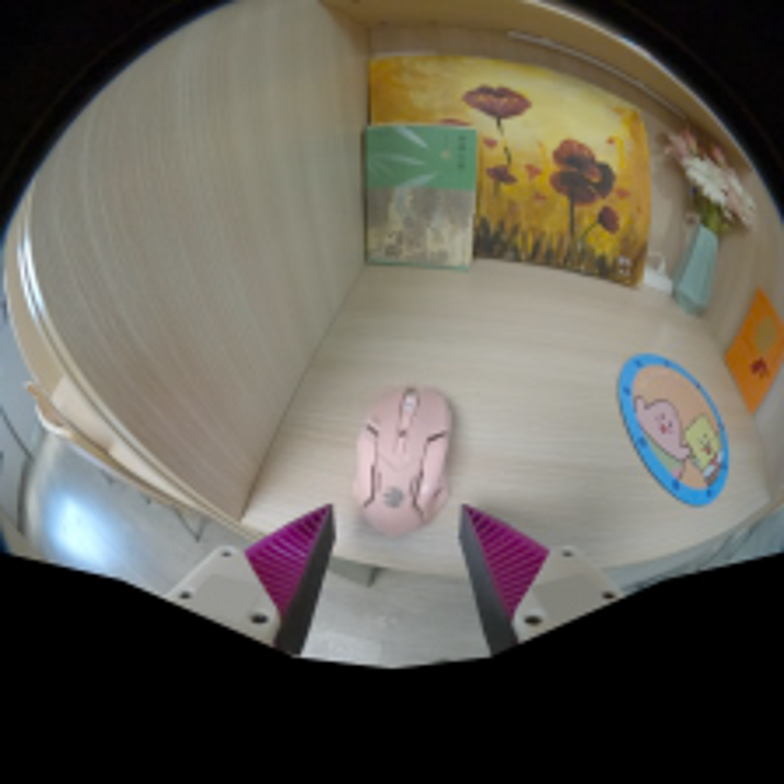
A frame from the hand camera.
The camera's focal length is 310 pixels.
In which direction, right or left, would the flower painting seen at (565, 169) travel across the frame if it were taken away from the middle?
right

Which side of the flower painting, right or left as the camera sees it, would you poke so that it slides closer to the pink computer mouse?
right

